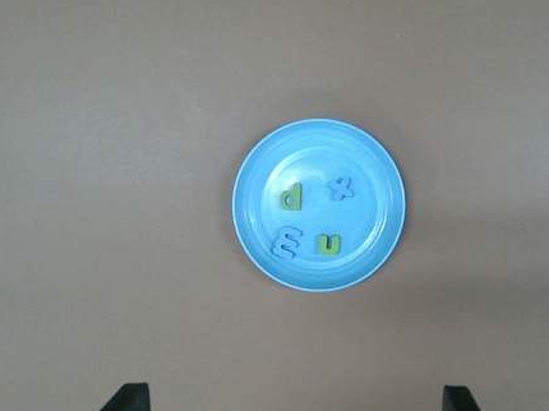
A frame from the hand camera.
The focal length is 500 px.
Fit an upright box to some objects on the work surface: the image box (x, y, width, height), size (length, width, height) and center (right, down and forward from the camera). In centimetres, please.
blue plate: [232, 119, 174, 172]; [19.6, 19.6, 2.1]; [5.3, 0.0, 58.7] cm

